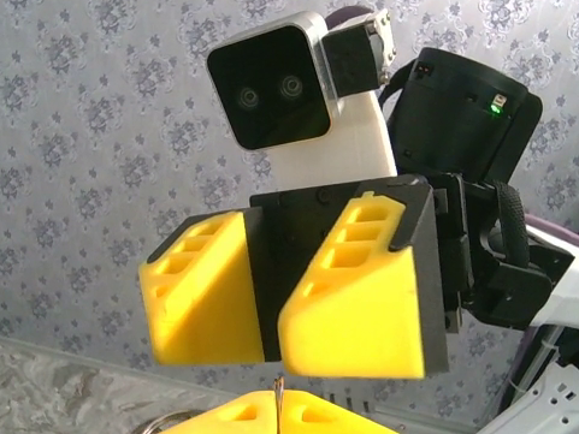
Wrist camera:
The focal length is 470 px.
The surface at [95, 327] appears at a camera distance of 74.7 cm.
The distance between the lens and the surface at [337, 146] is 18.5 cm.
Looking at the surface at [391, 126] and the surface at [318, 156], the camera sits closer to the surface at [318, 156].
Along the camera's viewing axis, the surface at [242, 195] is 67.3 cm out.
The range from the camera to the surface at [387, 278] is 11.4 cm.
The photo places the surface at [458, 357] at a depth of 76.0 cm.
